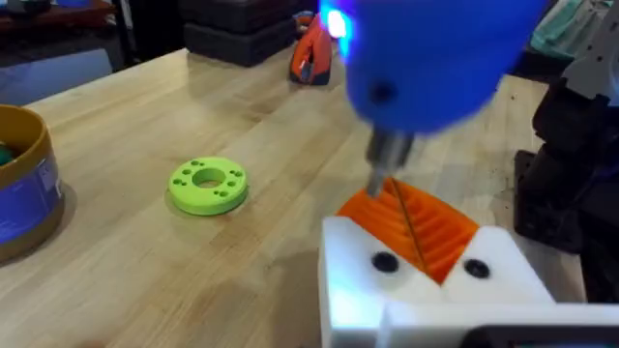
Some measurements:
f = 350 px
From where this photo was taken, how far away is the lime-green round disc at (208,184)? Measure in metres. Answer: 0.429
Can you tell how far the spot at pixel (280,192) is from the camera? Measure in metres. Answer: 0.433
What's the z-distance of the spot at pixel (242,108) from the camera? Measure in metres. Answer: 0.593
how far away is the spot at pixel (134,53) from the camera in this shot
Measure in metres. Answer: 2.605
What's the camera's distance to the spot at pixel (290,241)? Measure in metres. Answer: 0.372
More than 0.3m between the camera and the spot at pixel (60,133)? Yes or no? Answer: yes
Which is farther from the spot the photo was taken from, the spot at pixel (235,228) or the spot at pixel (267,14)? Answer: spot at pixel (267,14)
Compute the norm of the vector from the lime-green round disc at (208,184) to the spot at pixel (267,14). Measure in metres. Answer: 0.468
